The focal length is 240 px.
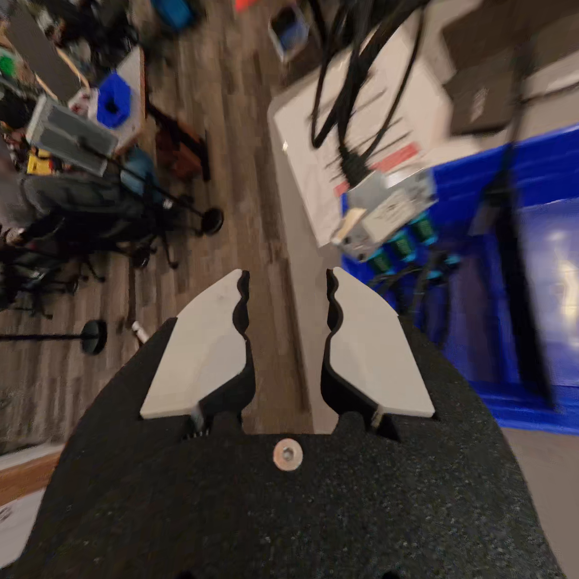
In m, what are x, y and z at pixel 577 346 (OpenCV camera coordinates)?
(0.274, 0.054, 0.231)

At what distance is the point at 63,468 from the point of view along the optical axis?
51mm

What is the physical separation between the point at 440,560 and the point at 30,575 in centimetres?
6.5

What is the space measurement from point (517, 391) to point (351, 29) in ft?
1.44

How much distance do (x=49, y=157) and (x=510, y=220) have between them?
121.68 inches

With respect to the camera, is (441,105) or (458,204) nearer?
(458,204)

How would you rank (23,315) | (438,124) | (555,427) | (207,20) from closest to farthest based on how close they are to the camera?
(555,427), (438,124), (207,20), (23,315)

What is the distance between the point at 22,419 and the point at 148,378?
15.971 feet

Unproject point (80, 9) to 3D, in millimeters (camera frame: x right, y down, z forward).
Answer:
(-2001, -2672, 2321)

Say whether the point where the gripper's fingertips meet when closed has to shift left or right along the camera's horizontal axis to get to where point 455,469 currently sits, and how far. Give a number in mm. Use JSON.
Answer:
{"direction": "right", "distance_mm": 35}

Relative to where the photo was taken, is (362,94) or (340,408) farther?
(362,94)

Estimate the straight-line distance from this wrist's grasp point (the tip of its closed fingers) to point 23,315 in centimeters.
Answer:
521.3

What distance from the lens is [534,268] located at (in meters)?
0.25

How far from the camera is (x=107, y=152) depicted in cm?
141.5

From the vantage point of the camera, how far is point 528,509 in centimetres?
4.6

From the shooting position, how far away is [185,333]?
0.09 metres

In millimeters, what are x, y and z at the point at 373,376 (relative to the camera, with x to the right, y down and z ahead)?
(24, 25, 70)

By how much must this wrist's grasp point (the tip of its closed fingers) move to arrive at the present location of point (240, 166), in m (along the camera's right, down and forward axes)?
(-0.414, -1.025, 1.901)

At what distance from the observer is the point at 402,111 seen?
340mm

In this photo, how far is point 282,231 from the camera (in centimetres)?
174.5

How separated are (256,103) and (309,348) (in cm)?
242.1

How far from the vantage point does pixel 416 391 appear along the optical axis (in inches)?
2.59

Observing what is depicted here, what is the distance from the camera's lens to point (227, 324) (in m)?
0.09

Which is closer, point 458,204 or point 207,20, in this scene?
point 458,204

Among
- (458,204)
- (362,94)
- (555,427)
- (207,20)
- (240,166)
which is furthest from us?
(207,20)

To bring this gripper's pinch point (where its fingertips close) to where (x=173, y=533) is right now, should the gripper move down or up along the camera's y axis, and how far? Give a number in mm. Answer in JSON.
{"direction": "down", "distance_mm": 50}

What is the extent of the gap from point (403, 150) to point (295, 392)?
1.43 meters
